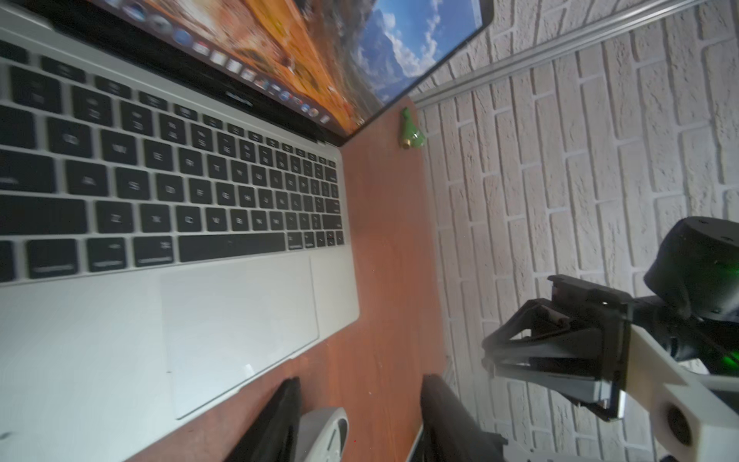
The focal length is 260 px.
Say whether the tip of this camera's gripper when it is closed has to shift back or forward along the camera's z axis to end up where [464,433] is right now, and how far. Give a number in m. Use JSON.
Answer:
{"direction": "back", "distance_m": 0.026}

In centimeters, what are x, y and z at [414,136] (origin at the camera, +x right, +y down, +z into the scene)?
(12.1, -22.8, 62.4)

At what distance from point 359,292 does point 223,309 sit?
7.87 inches

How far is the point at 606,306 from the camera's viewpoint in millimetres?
213

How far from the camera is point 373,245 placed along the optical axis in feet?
1.386

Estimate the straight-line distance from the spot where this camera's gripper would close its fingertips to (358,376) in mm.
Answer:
278

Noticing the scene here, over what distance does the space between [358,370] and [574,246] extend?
593mm

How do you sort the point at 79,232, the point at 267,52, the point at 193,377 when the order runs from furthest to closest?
the point at 267,52, the point at 193,377, the point at 79,232

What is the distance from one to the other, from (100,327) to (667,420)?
33.6 centimetres

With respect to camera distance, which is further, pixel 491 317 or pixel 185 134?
pixel 491 317

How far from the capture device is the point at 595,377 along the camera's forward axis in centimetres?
20.3

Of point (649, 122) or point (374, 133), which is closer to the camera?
point (374, 133)

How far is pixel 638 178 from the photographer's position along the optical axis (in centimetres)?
55.4

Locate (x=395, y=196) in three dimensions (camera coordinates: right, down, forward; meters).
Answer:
(0.064, -0.080, 0.529)

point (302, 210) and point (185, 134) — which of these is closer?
point (185, 134)

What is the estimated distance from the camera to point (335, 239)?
0.325 m

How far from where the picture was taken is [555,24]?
0.564 metres

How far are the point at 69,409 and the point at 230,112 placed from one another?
203mm

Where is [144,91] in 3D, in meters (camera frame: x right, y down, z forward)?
(-0.142, -0.089, 0.168)

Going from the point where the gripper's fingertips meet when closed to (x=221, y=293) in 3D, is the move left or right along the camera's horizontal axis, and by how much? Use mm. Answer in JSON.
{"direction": "left", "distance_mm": 107}

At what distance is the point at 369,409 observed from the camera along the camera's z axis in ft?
1.179

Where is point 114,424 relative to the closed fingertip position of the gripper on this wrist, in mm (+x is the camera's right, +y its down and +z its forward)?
(-134, 43, 44)

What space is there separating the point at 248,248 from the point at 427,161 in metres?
0.679

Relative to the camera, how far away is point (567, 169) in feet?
2.024

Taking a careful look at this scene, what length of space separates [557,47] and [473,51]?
190mm

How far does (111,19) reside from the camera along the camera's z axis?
14.2 centimetres

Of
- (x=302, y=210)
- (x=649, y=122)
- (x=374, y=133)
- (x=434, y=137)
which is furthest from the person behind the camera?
(x=434, y=137)
